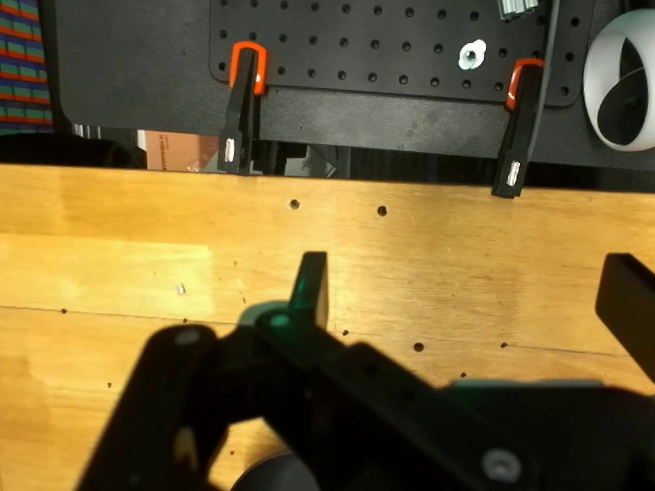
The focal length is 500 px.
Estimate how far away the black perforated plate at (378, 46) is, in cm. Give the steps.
True span ≈ 29.3 cm
Edges: (211, 40), (542, 52)
Apparent span = √((542 − 211)² + (52 − 40)²) = 331 px
Depth = focal length × true span / apparent span = 500 × 29.3 / 331 = 44.3 cm
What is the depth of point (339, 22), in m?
0.439
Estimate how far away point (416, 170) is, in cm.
50.4
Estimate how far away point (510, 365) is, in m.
0.481
